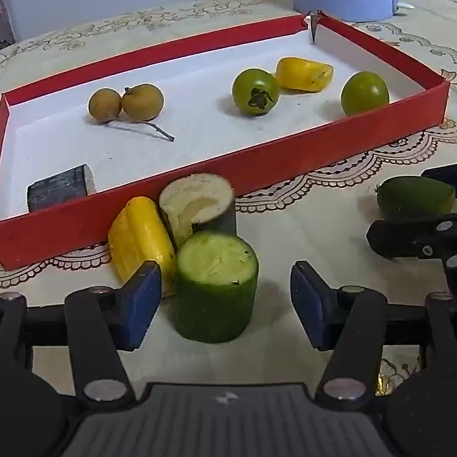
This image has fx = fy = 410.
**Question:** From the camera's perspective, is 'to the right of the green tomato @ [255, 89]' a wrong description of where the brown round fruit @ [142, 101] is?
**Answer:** Yes

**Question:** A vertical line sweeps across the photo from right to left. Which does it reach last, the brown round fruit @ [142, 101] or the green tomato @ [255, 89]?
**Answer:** The brown round fruit

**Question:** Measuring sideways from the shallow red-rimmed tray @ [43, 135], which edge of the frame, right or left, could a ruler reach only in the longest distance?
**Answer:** Right

